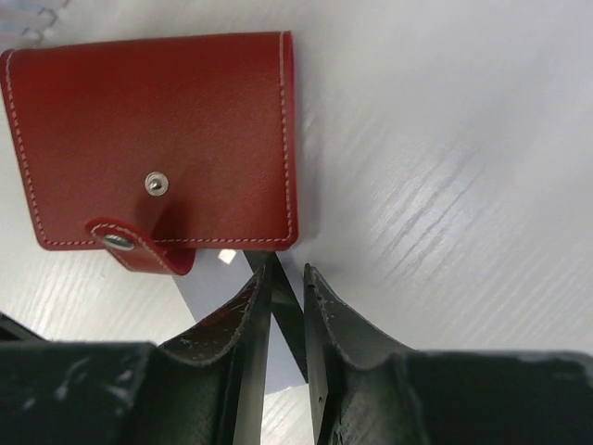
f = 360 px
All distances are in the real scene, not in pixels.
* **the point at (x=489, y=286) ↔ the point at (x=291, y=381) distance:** 95 millimeters.
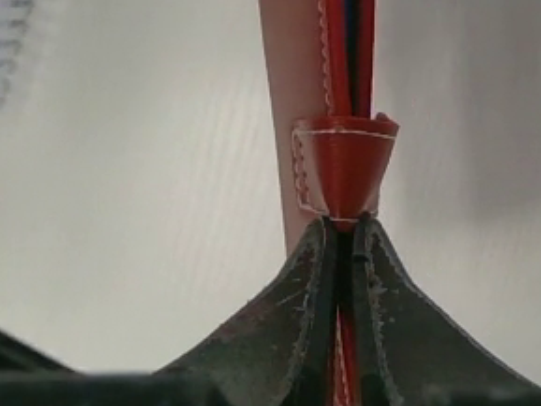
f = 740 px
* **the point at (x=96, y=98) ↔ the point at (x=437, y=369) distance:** 273 millimeters.
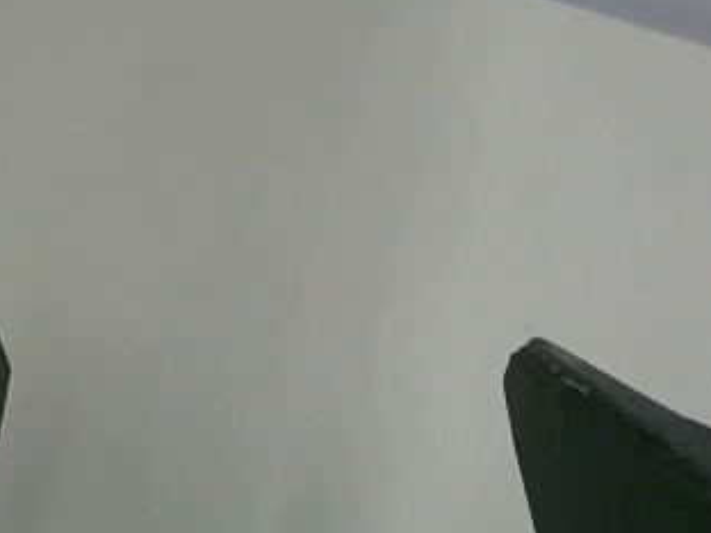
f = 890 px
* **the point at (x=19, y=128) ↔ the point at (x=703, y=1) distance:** 384 millimeters.
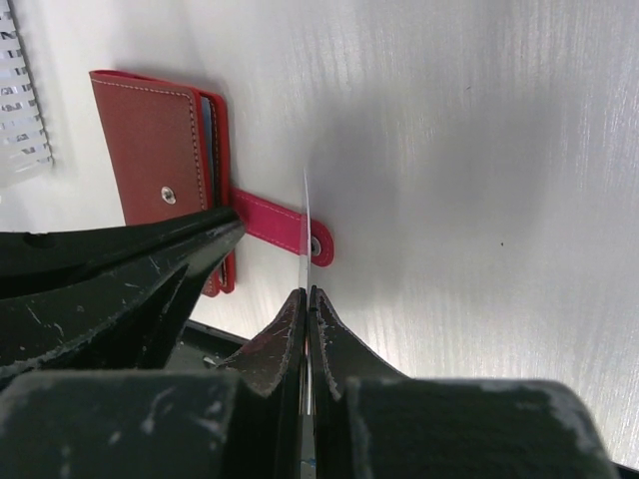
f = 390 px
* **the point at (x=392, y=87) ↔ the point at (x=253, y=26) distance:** 58 millimeters.
